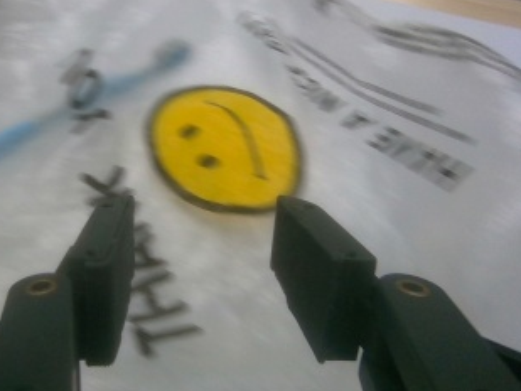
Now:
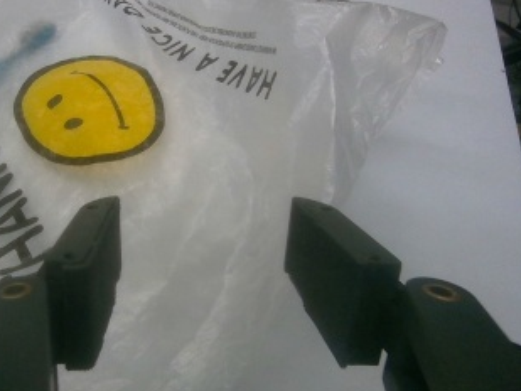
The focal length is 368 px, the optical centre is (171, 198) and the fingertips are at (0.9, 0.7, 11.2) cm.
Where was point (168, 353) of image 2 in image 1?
out of view
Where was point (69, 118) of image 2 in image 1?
[203, 154]
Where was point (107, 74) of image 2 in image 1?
[244, 112]
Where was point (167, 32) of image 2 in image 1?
[314, 77]
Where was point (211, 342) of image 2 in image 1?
out of view
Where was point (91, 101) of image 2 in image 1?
[227, 140]
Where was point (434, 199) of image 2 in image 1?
out of view
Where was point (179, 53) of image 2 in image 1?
[327, 103]
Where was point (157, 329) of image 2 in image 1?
out of view
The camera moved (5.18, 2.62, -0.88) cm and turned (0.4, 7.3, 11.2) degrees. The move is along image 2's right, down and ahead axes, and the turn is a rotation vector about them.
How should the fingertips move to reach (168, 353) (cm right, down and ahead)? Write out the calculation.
Match in image 1: out of view, so can't triangulate
Depth by eye: about 16.3 cm
Right of the camera = (x - centre x) * depth / focal length = (168 - 171) * 16.3 / 368 = -0.1 cm
Down from the camera = (y - centre y) * depth / focal length = (353 - 198) * 16.3 / 368 = 6.9 cm
From the fingertips = (right, down, depth) - fingertips = (-0.1, 6.9, 16.3) - (0.9, 0.7, 11.2) = (-1.0, 6.2, 5.1) cm
Would the fingertips close on that exact spot? no
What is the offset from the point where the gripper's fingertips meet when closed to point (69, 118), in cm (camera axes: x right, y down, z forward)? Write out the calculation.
Match in image 1: (203, 154)
Lens distortion: small
Corrected for the turn = (203, 154) rotated by (-0.4, -7.3, -11.2) degrees = (147, 156)
Shift in x = 147 - 69 = 78 px
Pixels from centre = 147 - 171 = -24 px
Depth = (focal length * move right - pixels from centre * move ahead) / shift = (368 * 5.18 - (-24) * (-0.88)) / 78 = (1906.24 - 21.12) / 78 = 1885.12 / 78 = 24.2 cm
Right of the camera = (x - centre x) * depth / focal length = (69 - 171) * 24.2 / 368 = -6.7 cm
Down from the camera = (y - centre y) * depth / focal length = (118 - 198) * 24.2 / 368 = -5.3 cm
From the fingertips = (right, down, depth) - fingertips = (-6.7, -5.3, 24.2) - (0.9, 0.7, 11.2) = (-7.6, -6.0, 13.0) cm
Would the fingertips close on that exact spot? no
